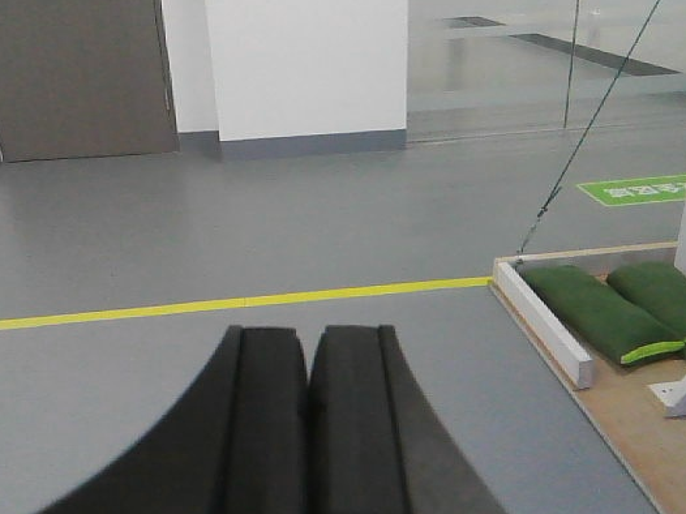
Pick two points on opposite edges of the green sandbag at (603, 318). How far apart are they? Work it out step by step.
Actual span: about 38.9 cm
Endpoints: (533, 270), (661, 358)
Apparent span = sqrt((661 - 533)^2 + (358 - 270)^2) = 155 px
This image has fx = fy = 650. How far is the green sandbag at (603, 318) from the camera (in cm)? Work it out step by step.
Distance = focal length * actual span / apparent span = 650 * 38.9 / 155 = 163.1 cm
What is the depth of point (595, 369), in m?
1.521
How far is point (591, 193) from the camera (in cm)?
259.6
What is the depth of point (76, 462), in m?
1.348
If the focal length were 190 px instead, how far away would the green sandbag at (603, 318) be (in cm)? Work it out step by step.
Distance = focal length * actual span / apparent span = 190 * 38.9 / 155 = 47.7 cm
